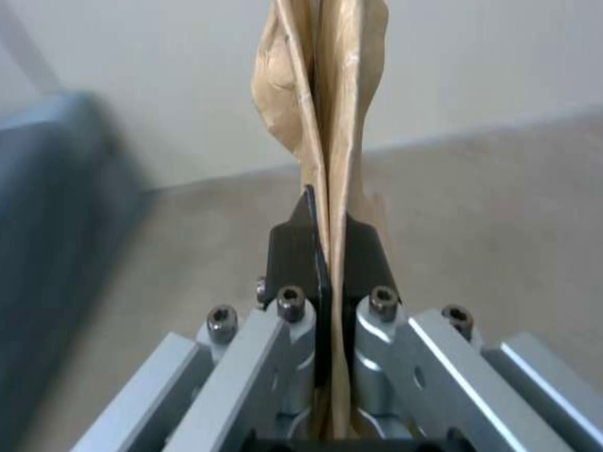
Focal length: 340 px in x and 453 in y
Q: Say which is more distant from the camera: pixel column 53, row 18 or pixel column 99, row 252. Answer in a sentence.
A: Of pixel column 53, row 18 and pixel column 99, row 252, the one with the larger depth is pixel column 99, row 252.
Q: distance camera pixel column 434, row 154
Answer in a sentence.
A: Pixel column 434, row 154 appears at a camera distance of 24.8 in.
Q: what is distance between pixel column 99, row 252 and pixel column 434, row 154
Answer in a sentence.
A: A straight line from pixel column 99, row 252 to pixel column 434, row 154 would be 30.7 in long.
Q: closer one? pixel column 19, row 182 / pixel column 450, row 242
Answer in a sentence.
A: Of pixel column 19, row 182 and pixel column 450, row 242, nearest the camera position is pixel column 450, row 242.
